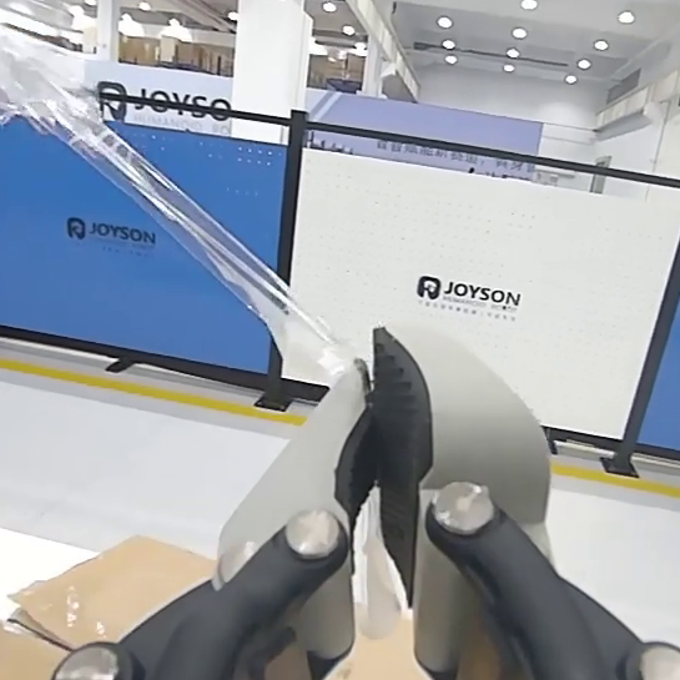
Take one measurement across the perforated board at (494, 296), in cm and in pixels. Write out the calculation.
True size ≈ 143.1 cm
Edges: (294, 263), (653, 323)
Apparent size = √((653 − 294)² + (323 − 263)²) = 364 px
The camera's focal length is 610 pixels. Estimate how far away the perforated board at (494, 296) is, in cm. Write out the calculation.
Distance from the camera = focal length × true size / apparent size = 610 × 143.1 / 364 = 239.8 cm
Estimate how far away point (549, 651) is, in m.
0.06
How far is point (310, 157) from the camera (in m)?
2.31
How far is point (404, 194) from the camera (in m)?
2.31
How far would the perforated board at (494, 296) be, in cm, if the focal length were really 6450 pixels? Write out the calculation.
Distance from the camera = focal length × true size / apparent size = 6450 × 143.1 / 364 = 2535.7 cm
